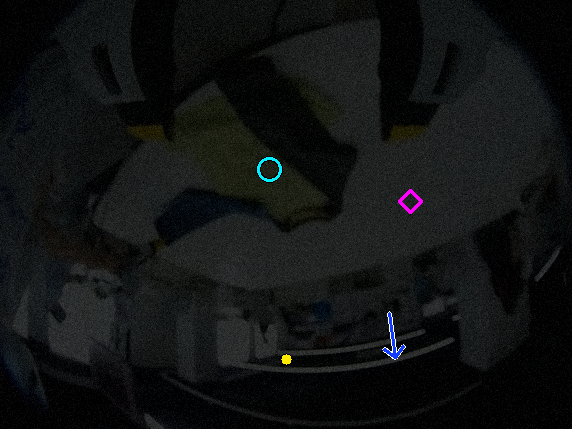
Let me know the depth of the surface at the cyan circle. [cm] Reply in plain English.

Approximately 36.8 cm.

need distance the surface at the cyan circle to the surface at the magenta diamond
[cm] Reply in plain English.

~44.9 cm

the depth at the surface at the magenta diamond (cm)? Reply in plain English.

It's 49.1 cm away.

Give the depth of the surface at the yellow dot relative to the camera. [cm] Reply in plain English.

Somewhere near 486.9 cm.

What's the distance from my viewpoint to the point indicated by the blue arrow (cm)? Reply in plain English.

About 321.2 cm from the camera.

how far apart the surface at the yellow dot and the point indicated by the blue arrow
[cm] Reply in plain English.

About 331.3 cm, straight-line.

